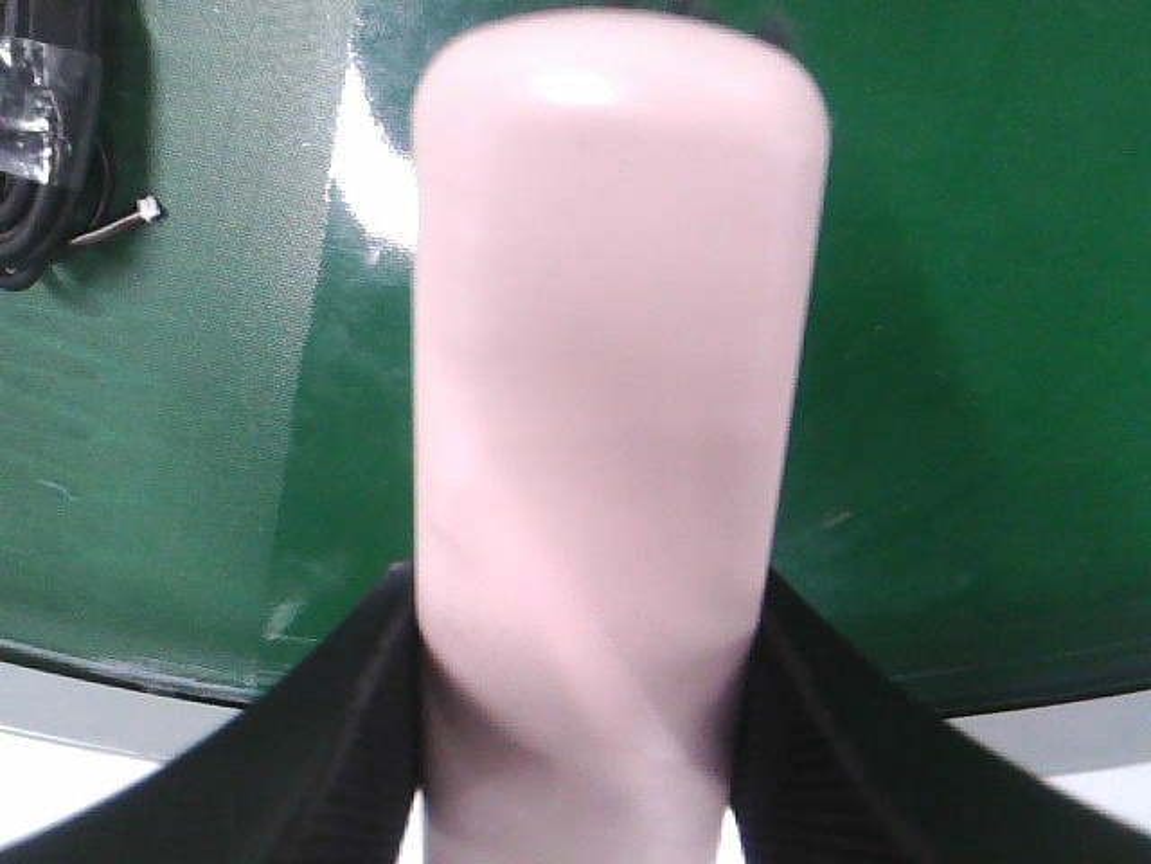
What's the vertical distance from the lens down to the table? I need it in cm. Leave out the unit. 26.1
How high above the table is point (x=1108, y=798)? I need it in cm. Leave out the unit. 3.9
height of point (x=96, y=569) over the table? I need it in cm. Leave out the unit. 0.0
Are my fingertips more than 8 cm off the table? Yes
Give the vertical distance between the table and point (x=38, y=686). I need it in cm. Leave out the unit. 2.1
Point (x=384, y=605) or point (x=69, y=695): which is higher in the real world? point (x=384, y=605)
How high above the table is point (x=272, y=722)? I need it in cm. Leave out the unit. 18.3
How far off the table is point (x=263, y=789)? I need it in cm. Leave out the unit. 19.0
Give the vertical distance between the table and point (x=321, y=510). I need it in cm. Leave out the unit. 0.0
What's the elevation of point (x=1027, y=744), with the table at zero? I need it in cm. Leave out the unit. 2.2
